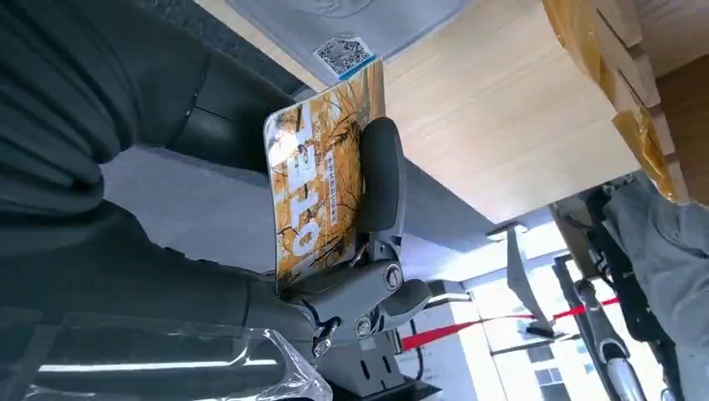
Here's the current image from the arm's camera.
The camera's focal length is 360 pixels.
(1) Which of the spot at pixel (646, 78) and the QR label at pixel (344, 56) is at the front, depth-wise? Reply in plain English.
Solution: From the camera's viewpoint, the closer of the spot at pixel (646, 78) and the QR label at pixel (344, 56) is the spot at pixel (646, 78).
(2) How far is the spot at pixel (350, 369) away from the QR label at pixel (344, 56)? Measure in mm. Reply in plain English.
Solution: The actual distance between the spot at pixel (350, 369) and the QR label at pixel (344, 56) is close to 924 mm.
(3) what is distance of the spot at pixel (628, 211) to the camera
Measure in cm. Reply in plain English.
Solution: The camera is separated from the spot at pixel (628, 211) by 71.1 cm.
